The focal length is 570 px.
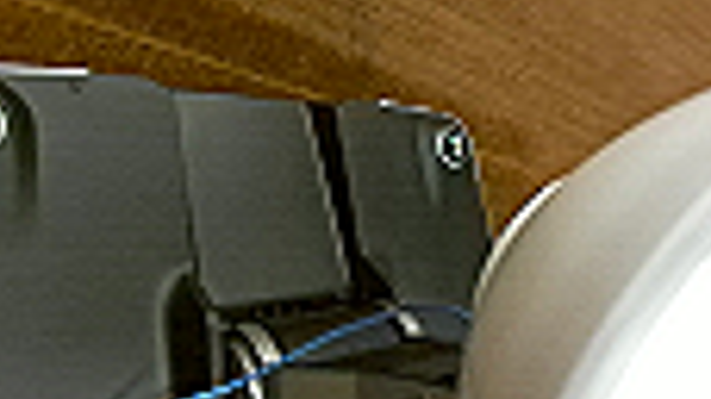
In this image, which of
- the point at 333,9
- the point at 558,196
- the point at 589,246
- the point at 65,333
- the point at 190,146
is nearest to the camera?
the point at 589,246

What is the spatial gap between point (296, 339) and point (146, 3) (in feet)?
1.916

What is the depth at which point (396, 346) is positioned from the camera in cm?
52.9

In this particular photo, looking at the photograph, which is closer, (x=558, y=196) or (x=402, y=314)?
(x=558, y=196)

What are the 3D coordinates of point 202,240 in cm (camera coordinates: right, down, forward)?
(-14.2, 3.8, 53.1)

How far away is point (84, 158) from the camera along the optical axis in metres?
0.482

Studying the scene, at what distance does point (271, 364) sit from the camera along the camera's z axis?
43.8 centimetres

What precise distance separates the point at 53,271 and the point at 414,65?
84.1cm

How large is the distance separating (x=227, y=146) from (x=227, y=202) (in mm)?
63

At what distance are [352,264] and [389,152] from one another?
0.500 feet

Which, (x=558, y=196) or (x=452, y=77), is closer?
(x=558, y=196)

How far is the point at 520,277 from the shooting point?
0.115 m

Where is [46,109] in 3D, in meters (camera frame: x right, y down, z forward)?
(-0.258, -0.076, 0.473)

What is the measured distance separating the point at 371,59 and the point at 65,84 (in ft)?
2.185

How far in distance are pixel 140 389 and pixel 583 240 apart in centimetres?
43.9

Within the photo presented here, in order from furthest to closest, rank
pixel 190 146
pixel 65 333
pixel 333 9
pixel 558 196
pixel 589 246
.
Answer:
pixel 333 9, pixel 190 146, pixel 65 333, pixel 558 196, pixel 589 246

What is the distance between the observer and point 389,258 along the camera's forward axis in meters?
0.666

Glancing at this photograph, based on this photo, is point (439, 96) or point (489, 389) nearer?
point (489, 389)

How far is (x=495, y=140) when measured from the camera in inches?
49.89

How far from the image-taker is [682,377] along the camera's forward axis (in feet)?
0.365

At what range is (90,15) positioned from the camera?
775 mm

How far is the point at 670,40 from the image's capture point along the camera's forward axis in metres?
1.835

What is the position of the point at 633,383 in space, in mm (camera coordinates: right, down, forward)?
(49, 32, 100)
